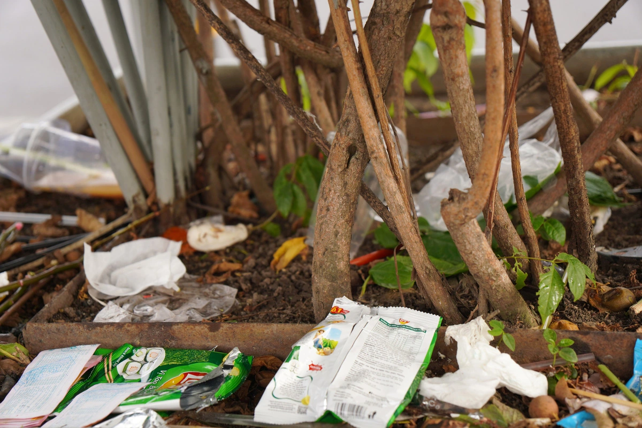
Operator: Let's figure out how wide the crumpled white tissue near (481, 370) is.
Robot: 9.2 cm
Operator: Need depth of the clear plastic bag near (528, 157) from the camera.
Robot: 76.9 cm
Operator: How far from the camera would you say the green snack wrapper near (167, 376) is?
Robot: 59.2 cm
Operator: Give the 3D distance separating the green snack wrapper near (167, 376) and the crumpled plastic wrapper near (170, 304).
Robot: 14.5 cm
